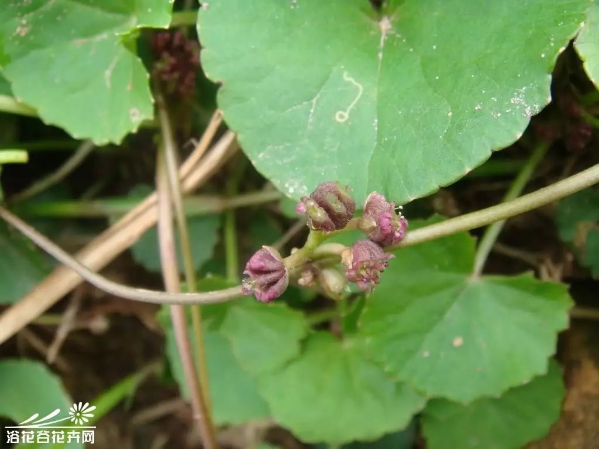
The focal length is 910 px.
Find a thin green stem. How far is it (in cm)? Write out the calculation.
Pixel: (185, 244)
Endpoints: (158, 93), (211, 430)
Size in the image = sqrt((211 - 158)^2 + (430 - 93)^2) = 341 px
Actual size: about 3.0 cm
Depth = focal length * actual size / size in the image = 910 * 3.0 / 341 = 8.0 cm
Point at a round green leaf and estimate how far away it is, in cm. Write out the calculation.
Pixel: (461, 322)
Endpoints: (364, 307), (556, 338)
Size in the image = sqrt((556 - 364)^2 + (338 - 307)^2) = 194 px
Actual size: about 1.6 cm
Depth = focal length * actual size / size in the image = 910 * 1.6 / 194 = 7.5 cm
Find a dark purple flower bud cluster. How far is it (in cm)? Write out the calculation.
Pixel: (354, 258)
Endpoints: (244, 290), (399, 213)
Size in the image = sqrt((399 - 244)^2 + (290 - 213)^2) = 173 px
Actual size: about 1.1 cm
Depth = focal length * actual size / size in the image = 910 * 1.1 / 173 = 5.8 cm
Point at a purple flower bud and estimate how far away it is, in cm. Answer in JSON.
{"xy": [327, 207], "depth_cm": 5.9}
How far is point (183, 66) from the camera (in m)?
0.082
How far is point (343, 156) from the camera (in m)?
0.067
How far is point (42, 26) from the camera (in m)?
0.075
